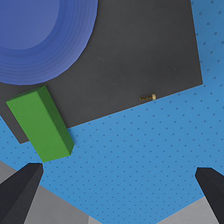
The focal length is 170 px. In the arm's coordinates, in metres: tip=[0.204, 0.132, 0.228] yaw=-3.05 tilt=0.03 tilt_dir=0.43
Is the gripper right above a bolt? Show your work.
Bolt: at (148, 97)
Where the gripper would land: (114, 83)
Offset right in the image ~ 0.060 m
Offset up in the image ~ -0.021 m
Image right, in the arm's axes = (cos(yaw), sin(yaw)) = (cos(-3.05), sin(-3.05)) = (-0.996, -0.091)
Image up, in the arm's axes = (-sin(yaw), cos(yaw)) = (0.091, -0.996)
Move = offset right * image right + offset up * image up = 0.060 * (-0.996, -0.091) + (-0.021) * (0.091, -0.996) = (-0.062, 0.015) m
Goal = tip + move = (0.204, 0.132) + (-0.062, 0.015) = (0.142, 0.147) m
Length of the move = sqrt((-0.062)**2 + 0.015**2) = 0.064 m
Lined up (within 0.02 m)? 0.064 >= 0.02, so no
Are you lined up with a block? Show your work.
Block: at (42, 123)
Where the gripper would land: (114, 83)
Offset right in the image ~ -0.120 m
Offset up in the image ~ -0.063 m
Image right, in the arm's axes = (cos(yaw), sin(yaw)) = (cos(-3.05), sin(-3.05)) = (-0.996, -0.091)
Image up, in the arm's axes = (-sin(yaw), cos(yaw)) = (0.091, -0.996)
Move = offset right * image right + offset up * image up = -0.120 * (-0.996, -0.091) + (-0.063) * (0.091, -0.996) = (0.114, 0.074) m
Goal = tip + move = (0.204, 0.132) + (0.114, 0.074) = (0.318, 0.206) m
Length of the move = sqrt(0.114**2 + 0.074**2) = 0.136 m
Lined up (within 0.02 m)? 0.136 >= 0.02, so no
